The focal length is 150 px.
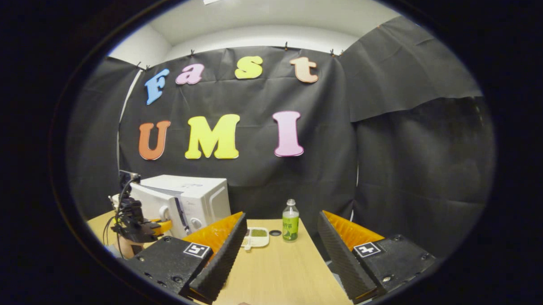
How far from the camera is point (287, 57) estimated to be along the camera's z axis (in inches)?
33.96

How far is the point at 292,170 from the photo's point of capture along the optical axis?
792 millimetres

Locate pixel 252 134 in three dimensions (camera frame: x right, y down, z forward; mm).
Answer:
(-111, -115, 817)

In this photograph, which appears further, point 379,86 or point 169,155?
point 169,155

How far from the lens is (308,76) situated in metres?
0.83

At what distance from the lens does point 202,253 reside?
6.1 centimetres

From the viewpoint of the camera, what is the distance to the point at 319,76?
32.42 inches

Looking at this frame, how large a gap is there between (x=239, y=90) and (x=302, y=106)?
418 millimetres

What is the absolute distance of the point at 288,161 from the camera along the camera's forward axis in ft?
2.61

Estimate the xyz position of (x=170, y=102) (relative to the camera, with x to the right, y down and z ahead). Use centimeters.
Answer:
(-71.4, -40.9, 77.2)

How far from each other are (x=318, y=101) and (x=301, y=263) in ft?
2.99

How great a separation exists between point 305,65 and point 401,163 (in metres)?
0.92

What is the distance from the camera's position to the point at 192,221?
1.298ft

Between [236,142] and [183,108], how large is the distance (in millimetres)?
479

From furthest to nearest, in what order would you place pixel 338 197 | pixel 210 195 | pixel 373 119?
pixel 338 197 → pixel 373 119 → pixel 210 195

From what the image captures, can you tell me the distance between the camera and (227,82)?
0.84 m

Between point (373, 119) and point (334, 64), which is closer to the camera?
point (373, 119)
